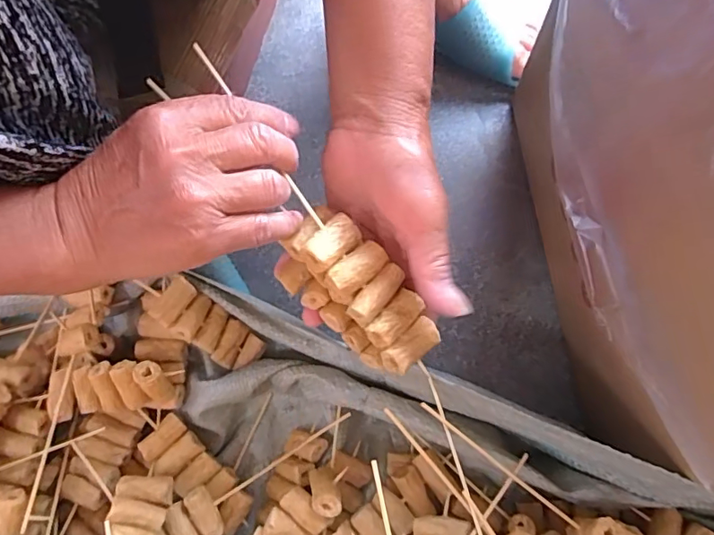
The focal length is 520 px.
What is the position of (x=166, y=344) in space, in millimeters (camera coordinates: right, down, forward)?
(-156, 63, 421)

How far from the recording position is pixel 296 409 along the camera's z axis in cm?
45.1

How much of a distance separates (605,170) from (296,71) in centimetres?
41.0

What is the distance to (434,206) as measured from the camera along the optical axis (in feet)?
0.933

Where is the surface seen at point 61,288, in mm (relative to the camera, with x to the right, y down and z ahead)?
(-147, 10, 258)

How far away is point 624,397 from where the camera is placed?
1.196 ft

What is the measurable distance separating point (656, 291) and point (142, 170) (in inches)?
9.57

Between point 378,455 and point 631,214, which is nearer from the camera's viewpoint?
point 631,214

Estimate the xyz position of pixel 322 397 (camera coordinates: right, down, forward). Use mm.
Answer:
(-27, 101, 398)

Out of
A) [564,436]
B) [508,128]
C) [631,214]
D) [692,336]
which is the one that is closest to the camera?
[692,336]

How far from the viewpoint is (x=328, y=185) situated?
1.100 ft

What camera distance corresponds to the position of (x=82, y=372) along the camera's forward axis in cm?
39.6

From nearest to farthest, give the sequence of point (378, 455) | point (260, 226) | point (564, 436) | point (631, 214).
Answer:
1. point (631, 214)
2. point (260, 226)
3. point (564, 436)
4. point (378, 455)

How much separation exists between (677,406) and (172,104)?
0.898ft

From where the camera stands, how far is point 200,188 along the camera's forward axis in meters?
0.252

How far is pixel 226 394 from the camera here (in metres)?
0.409

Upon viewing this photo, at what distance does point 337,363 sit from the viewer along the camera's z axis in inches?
15.94

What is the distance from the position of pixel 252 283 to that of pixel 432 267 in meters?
0.249

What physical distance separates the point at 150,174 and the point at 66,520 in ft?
1.031

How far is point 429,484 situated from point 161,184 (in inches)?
11.57

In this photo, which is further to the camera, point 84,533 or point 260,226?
point 84,533

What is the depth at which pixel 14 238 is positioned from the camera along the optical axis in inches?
9.82

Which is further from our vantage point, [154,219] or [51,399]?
[51,399]
